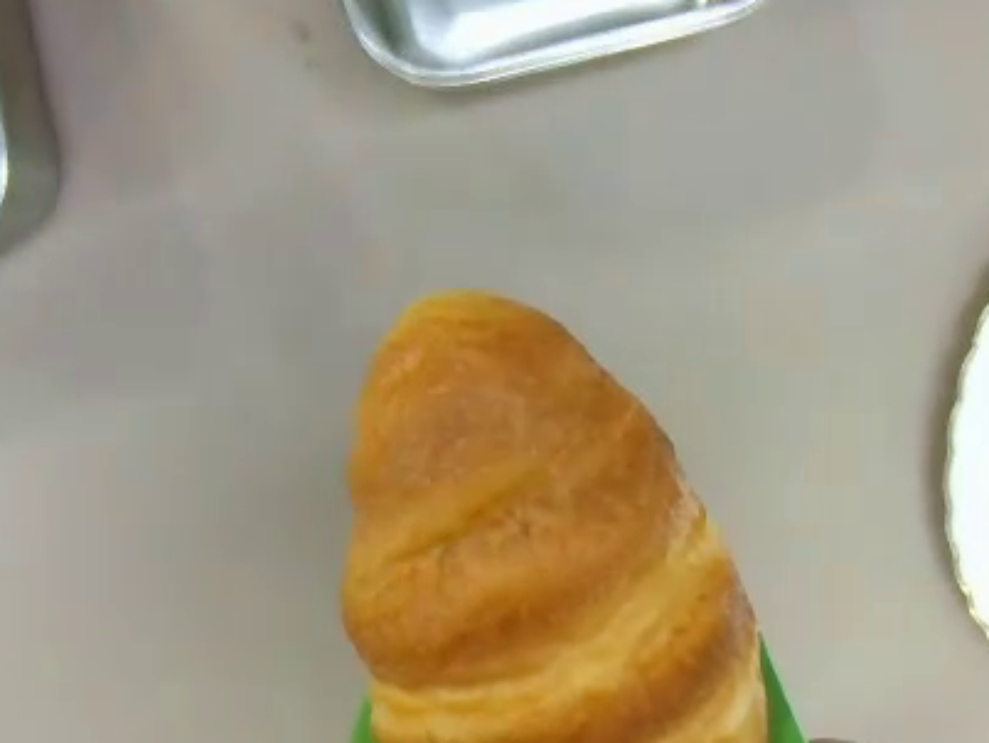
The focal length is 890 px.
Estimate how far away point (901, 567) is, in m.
0.322
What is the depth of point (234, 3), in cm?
26.6
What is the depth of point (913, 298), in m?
0.296
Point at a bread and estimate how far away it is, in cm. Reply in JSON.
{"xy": [549, 623], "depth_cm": 9.6}
